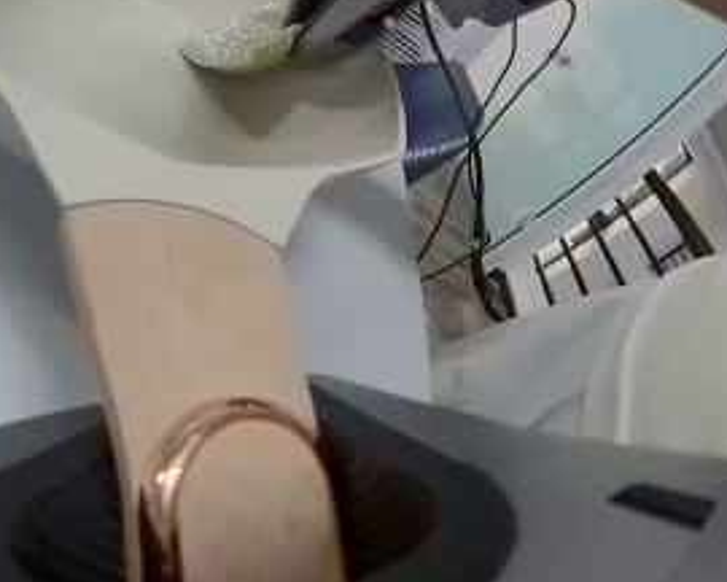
What's the camera's distance to the spot at pixel [345, 55]?
A: 9.3 inches
B: 35.3 inches
C: 18.1 inches
A

What's the spatial distance between the spot at pixel [345, 55] and the spot at pixel [82, 57]?
A: 3.5 inches
B: 6.5 inches
B

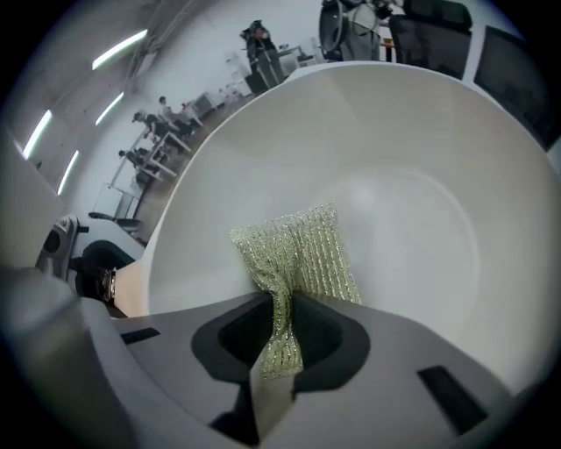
What's the camera's distance to the spot at pixel [285, 267]?
A: 2.6 inches
B: 4.4 inches
C: 1.5 inches
D: 7.5 inches
B

What's the spatial distance between the spot at pixel [320, 221] and the glittery green scrubber near [302, 254]?
A: 0.8 inches
B: 1.4 inches
C: 2.5 inches
D: 4.5 inches
B

